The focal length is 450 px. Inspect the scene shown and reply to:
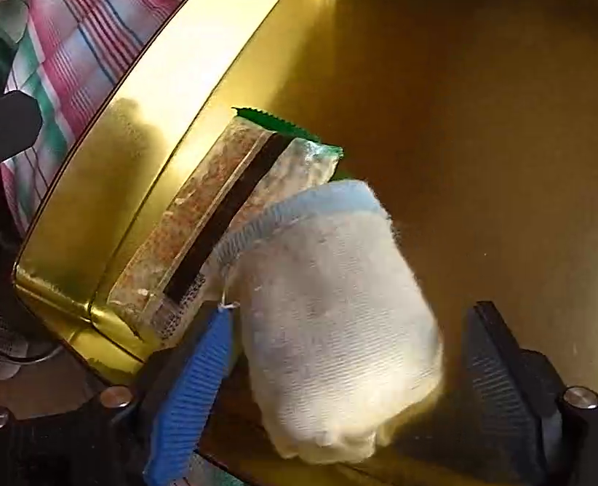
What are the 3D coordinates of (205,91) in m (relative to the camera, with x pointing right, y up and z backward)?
(-0.050, 0.077, -0.218)

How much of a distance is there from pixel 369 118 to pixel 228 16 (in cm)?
9.7

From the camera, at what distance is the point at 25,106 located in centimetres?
11.5

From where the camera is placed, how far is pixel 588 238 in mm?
142

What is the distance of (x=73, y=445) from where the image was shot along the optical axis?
6.5cm

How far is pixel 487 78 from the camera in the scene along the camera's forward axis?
180mm

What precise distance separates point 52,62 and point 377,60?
24.4 cm

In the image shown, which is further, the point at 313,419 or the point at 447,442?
the point at 447,442

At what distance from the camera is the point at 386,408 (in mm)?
101

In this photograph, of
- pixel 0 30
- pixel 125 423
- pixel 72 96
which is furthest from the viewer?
pixel 0 30

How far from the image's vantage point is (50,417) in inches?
2.95

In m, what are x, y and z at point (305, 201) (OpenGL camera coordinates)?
(0.002, 0.012, -0.128)

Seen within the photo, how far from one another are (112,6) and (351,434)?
0.339 metres

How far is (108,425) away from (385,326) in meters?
0.064

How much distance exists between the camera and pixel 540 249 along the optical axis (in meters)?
0.147

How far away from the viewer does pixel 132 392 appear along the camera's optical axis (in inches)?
3.19

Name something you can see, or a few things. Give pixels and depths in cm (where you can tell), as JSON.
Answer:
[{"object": "cracker pack", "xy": [226, 219]}, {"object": "gold tin", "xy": [539, 117], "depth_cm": 16.5}, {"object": "blue cuff", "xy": [318, 209], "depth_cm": 12.6}]

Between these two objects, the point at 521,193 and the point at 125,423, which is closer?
the point at 125,423
